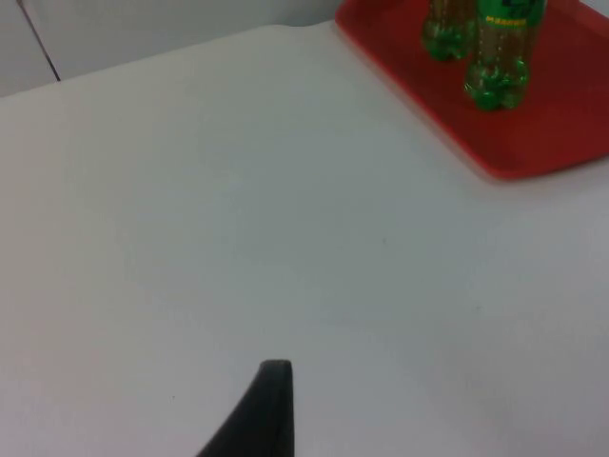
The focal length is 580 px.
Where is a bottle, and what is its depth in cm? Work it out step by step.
Location: (508, 23)
Endpoints: (474, 48), (529, 57)
Size in pixels = √((529 − 474)² + (57 − 48)²) = 56 px
True size ≈ 5.3 cm
Distance from the camera = focal length × true size / size in pixels = 580 × 5.3 / 56 = 54.9 cm
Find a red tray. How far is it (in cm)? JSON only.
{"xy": [557, 130], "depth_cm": 56.6}
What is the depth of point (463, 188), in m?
0.530
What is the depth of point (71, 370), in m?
0.446
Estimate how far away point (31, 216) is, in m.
0.559
